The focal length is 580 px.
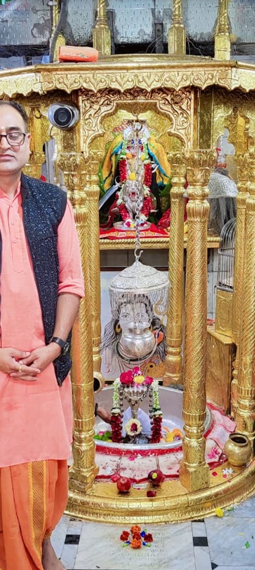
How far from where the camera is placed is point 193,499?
116 inches

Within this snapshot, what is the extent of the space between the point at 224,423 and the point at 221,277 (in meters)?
1.42

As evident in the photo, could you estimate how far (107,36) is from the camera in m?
3.87

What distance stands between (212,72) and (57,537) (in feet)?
7.55

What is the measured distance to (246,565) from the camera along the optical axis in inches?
103

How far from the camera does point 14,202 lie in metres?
2.18

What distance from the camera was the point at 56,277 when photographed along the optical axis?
7.43ft

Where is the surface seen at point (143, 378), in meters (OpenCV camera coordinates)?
(0.10, 0.55, 3.42)

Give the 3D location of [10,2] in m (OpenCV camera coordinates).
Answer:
(-0.78, -1.87, 3.89)

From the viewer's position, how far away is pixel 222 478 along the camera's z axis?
3.14 meters

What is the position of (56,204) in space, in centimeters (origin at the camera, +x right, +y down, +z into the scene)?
(-28, -31, 228)

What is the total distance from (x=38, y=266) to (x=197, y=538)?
1.59 meters

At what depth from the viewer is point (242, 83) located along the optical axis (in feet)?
8.55

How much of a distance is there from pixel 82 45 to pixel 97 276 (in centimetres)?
161

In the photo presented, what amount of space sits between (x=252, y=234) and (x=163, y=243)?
240 cm

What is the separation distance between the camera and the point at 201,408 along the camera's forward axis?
9.77 ft

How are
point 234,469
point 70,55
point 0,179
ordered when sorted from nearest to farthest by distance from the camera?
point 0,179 → point 70,55 → point 234,469

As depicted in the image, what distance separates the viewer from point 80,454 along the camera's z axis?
300 centimetres

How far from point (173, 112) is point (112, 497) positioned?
6.30 feet

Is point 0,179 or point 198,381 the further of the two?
point 198,381

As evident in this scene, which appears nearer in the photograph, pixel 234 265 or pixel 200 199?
pixel 200 199

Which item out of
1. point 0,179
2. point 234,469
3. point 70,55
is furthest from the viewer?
point 234,469
